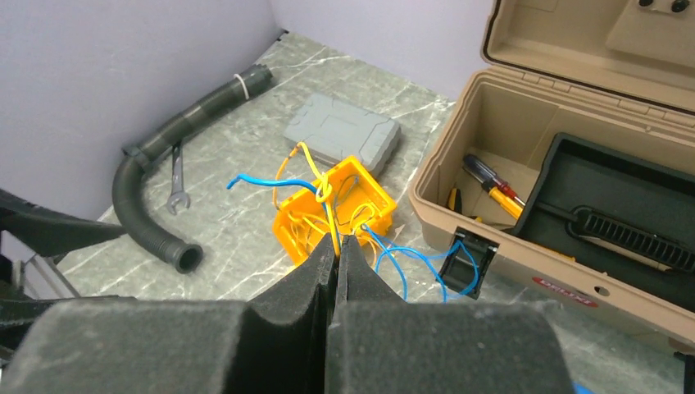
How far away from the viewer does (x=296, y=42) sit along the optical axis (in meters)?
0.841

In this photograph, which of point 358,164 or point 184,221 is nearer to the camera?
point 358,164

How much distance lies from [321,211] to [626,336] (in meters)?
0.482

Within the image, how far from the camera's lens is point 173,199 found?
2.270ft

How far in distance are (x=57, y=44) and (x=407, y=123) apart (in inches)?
23.32

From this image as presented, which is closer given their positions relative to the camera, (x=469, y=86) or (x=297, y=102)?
(x=469, y=86)

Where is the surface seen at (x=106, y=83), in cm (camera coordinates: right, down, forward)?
(-44.5, -20.1, 63.3)

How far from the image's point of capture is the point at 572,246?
50.7 centimetres

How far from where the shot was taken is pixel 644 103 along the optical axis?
429 mm

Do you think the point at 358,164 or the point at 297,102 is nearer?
the point at 358,164

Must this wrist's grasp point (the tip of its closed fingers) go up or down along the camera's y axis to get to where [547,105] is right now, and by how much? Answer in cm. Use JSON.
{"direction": "up", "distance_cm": 13.9}

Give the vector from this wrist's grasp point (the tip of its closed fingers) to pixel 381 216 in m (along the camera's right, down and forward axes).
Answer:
(0.047, 0.012, 0.378)

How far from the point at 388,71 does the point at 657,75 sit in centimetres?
45.8

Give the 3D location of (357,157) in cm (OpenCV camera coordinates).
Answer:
(0.7, -6.6, 61.5)

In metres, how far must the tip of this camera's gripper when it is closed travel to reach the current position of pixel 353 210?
0.472

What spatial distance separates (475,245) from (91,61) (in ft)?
2.225

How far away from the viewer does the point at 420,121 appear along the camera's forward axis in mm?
687

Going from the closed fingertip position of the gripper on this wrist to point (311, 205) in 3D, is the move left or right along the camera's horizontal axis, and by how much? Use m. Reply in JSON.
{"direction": "left", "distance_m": 0.066}

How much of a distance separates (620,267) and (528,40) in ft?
1.094

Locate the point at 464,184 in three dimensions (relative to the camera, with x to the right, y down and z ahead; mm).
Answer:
(189, -19, 609)

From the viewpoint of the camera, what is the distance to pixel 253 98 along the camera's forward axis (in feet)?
2.558

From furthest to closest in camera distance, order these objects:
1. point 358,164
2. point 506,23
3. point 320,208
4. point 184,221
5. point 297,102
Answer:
point 297,102, point 184,221, point 320,208, point 358,164, point 506,23

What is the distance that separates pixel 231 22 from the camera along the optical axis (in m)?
0.778

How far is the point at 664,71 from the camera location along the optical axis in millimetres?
414

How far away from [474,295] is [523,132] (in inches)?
11.01

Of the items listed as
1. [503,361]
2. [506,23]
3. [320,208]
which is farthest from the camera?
[320,208]

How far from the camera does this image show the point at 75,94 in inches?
23.72
